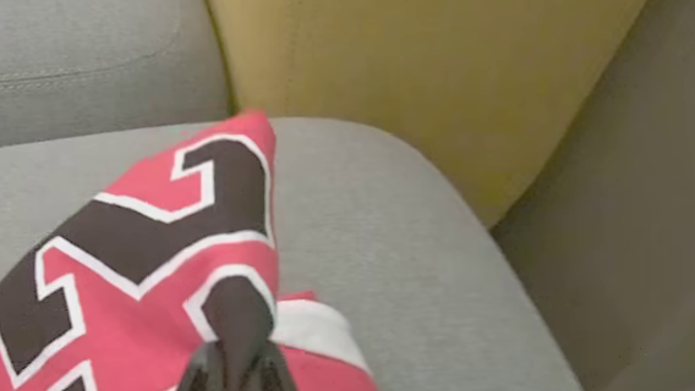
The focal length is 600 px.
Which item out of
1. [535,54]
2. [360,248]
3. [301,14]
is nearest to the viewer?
[360,248]

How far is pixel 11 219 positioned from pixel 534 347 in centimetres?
27.7

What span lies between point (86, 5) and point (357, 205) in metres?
0.299

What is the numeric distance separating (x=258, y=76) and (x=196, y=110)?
6.1 centimetres

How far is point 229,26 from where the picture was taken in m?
0.499

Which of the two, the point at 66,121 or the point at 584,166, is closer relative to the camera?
the point at 66,121

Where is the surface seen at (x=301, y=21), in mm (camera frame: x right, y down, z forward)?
(-33, -117, 439)

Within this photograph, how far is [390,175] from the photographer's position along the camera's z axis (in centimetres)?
38.9

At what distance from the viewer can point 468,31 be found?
0.471 metres

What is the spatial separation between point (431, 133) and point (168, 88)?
216 millimetres

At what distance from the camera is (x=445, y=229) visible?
1.179 ft

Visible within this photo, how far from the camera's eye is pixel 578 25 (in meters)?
0.501

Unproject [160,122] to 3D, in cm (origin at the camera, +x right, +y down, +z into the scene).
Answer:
(-14.8, -5.9, 48.2)

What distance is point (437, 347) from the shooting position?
0.291 meters

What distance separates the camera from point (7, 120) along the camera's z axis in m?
0.422

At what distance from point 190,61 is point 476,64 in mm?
220

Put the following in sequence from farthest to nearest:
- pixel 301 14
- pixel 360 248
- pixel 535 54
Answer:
pixel 535 54, pixel 301 14, pixel 360 248

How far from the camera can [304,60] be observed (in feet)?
1.503

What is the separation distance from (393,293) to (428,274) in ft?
0.087

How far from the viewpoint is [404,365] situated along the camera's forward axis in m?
0.277

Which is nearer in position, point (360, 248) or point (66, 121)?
point (360, 248)

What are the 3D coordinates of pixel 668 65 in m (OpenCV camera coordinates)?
(0.233, -0.092, 0.520)
